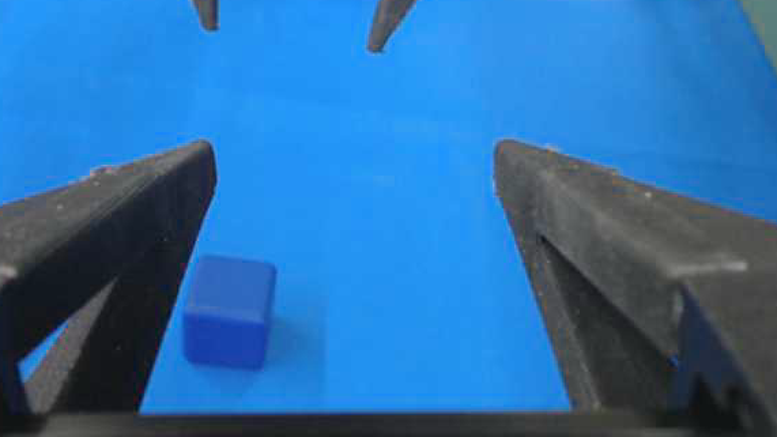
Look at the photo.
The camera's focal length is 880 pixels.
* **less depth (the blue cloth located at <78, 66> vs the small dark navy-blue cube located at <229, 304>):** small dark navy-blue cube
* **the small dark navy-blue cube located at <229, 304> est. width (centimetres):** 4.1
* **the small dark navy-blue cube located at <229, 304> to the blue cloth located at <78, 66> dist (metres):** 0.254
